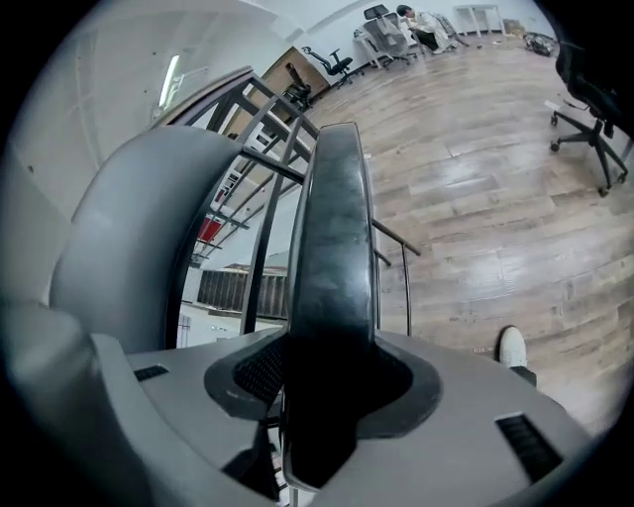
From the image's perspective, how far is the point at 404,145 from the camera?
0.882 m

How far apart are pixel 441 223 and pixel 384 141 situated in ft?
2.879

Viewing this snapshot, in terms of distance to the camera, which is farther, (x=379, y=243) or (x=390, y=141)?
(x=390, y=141)

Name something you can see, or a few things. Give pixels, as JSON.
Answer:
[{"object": "chair", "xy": [591, 87]}]

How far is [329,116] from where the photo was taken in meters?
1.900

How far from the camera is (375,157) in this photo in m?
1.027

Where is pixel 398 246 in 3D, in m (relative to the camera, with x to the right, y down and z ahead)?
(0.418, -0.041, 0.740)

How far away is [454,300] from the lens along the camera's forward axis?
0.497m

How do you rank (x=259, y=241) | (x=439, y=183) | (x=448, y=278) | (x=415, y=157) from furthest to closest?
(x=415, y=157) → (x=439, y=183) → (x=448, y=278) → (x=259, y=241)

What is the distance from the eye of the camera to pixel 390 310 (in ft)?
2.169

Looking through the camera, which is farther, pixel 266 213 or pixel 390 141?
pixel 390 141

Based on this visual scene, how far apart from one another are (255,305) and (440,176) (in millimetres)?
1079

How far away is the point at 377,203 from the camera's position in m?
0.904

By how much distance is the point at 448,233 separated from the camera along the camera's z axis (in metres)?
0.588

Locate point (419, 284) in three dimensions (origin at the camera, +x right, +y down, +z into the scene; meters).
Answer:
(0.464, 0.143, 0.617)

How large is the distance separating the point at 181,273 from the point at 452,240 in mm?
965

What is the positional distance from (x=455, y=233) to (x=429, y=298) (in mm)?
334

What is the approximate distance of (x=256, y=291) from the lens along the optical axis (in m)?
0.370
